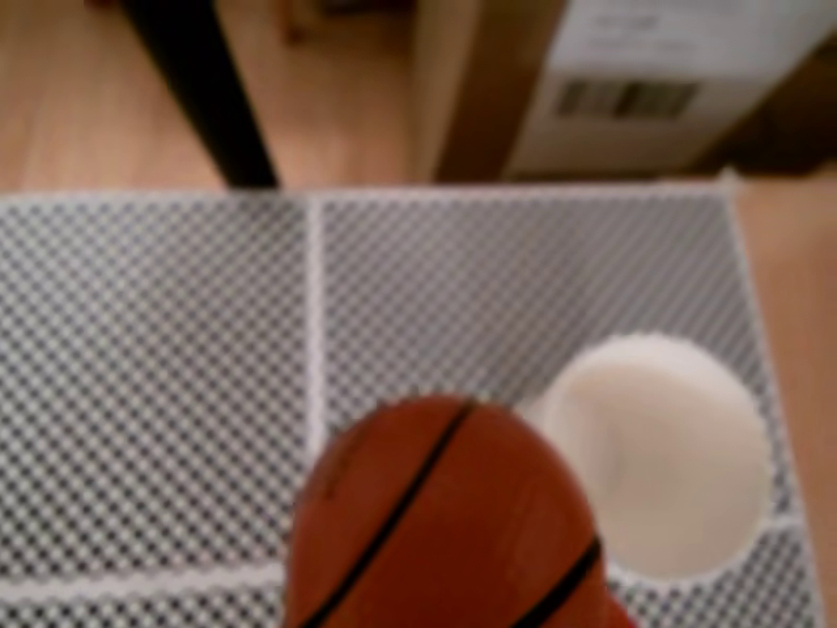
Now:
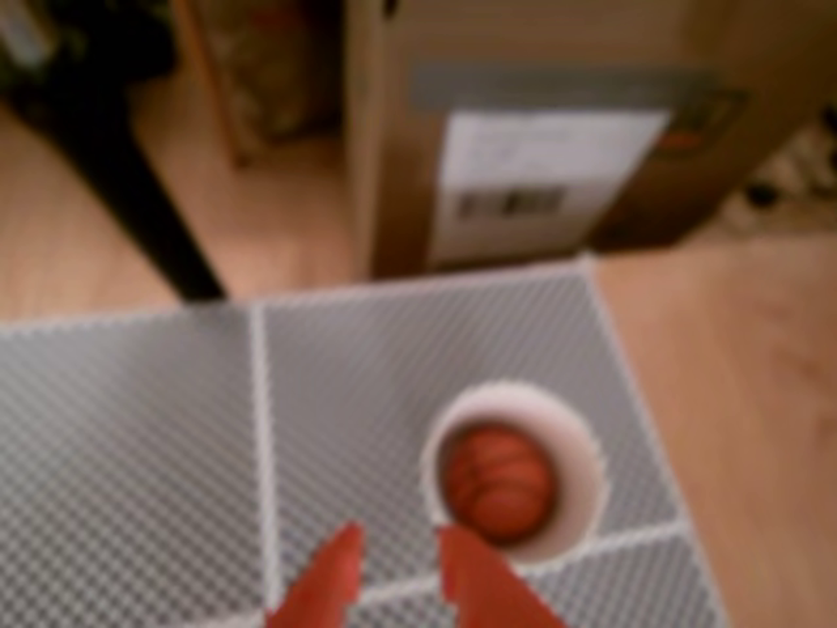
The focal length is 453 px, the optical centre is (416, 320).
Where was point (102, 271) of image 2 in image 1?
[142, 152]
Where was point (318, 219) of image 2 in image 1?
[374, 111]
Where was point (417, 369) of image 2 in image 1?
[503, 300]
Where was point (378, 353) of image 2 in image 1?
[456, 276]
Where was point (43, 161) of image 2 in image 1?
[81, 24]
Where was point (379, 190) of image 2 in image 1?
[470, 64]
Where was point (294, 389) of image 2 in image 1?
[353, 309]
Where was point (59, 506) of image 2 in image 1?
[78, 418]
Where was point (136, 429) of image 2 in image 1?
[167, 337]
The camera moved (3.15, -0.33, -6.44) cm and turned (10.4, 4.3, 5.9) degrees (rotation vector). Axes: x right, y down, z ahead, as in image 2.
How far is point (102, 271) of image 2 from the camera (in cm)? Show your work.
Match in image 1: (142, 152)
Lens distortion: small
With the camera's turn undone = (142, 152) rotated by (-10.4, -4.3, -5.9) degrees = (95, 265)
Parallax in x = 95 - 102 = -7 px, too small to triangulate
Estimated depth ~ 84.3 cm
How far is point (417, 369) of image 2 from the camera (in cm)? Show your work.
Match in image 1: (503, 300)
Lens distortion: small
With the camera's turn undone = (503, 300) rotated by (-10.4, -4.3, -5.9) degrees = (470, 375)
Parallax in x = 470 - 417 = 53 px
Pixels from centre = 470 - 416 = 54 px
Depth = (focal length * move right - pixels from centre * move ahead) / parallax = (453 * 3.15 - 54 * (-6.44)) / 53 = (1426.95 - (-347.76)) / 53 = 1774.71 / 53 = 33.5 cm
